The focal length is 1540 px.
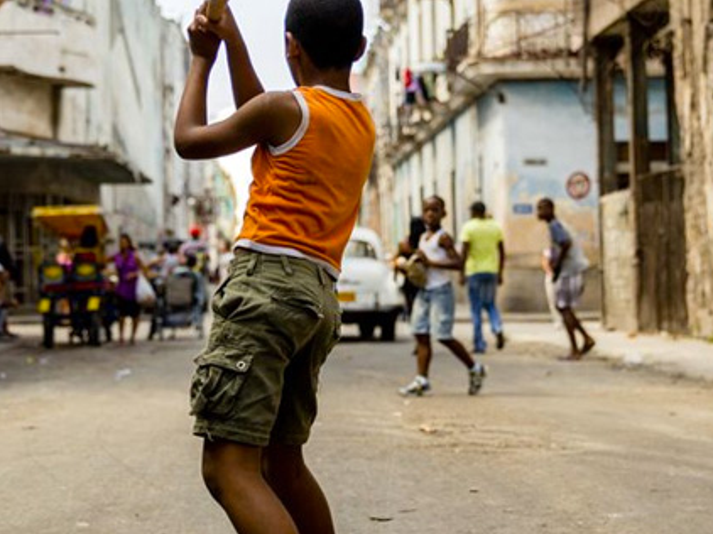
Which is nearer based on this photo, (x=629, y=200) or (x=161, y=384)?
(x=161, y=384)

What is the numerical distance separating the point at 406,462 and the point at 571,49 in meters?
23.9

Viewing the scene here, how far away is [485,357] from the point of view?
59.0 ft

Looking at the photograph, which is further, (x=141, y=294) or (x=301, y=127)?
(x=141, y=294)

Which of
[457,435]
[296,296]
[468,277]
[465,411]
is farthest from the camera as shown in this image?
[468,277]

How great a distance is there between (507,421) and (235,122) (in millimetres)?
6510

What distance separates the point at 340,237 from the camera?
381 centimetres

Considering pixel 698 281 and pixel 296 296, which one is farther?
pixel 698 281

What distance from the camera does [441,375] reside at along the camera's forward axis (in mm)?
14395

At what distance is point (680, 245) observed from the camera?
2118 cm

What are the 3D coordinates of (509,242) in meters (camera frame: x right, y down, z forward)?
(3.22, -0.52, 32.85)

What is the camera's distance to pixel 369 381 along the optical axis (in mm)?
13661

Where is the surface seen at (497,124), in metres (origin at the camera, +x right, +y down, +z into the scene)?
(3.07, -3.12, 33.81)

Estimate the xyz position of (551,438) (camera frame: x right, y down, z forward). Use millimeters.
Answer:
(1096, 964, 8812)

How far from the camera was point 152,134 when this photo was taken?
77.7 metres

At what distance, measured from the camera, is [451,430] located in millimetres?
9279

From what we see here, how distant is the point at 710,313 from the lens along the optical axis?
1949 cm

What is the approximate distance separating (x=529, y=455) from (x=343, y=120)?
447 centimetres

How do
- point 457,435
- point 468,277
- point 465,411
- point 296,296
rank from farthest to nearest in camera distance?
1. point 468,277
2. point 465,411
3. point 457,435
4. point 296,296

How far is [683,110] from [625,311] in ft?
13.7

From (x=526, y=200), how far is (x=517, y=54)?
3.10 m

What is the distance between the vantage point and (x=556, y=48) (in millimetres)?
33015

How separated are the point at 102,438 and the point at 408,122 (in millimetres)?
40885
